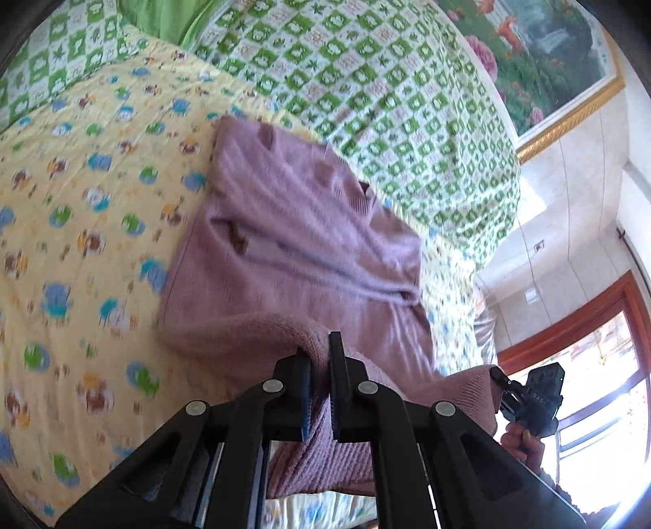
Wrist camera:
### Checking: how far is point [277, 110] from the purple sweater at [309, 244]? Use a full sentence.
The distance of point [277, 110] from the purple sweater at [309, 244] is about 12.0 in.

